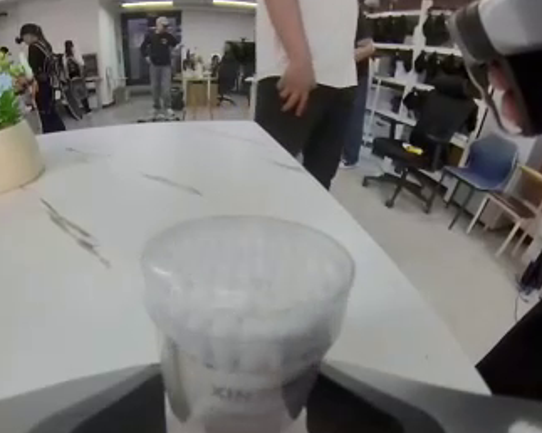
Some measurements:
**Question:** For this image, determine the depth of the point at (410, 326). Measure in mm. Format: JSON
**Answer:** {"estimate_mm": 149}

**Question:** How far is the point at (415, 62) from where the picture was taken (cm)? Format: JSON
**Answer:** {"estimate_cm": 252.8}

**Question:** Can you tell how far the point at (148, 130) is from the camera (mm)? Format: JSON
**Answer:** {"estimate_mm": 465}

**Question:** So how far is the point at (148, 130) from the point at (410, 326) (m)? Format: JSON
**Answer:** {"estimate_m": 0.525}

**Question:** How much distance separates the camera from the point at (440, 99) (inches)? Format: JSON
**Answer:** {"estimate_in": 79.1}

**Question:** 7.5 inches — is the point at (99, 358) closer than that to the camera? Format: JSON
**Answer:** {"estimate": true}

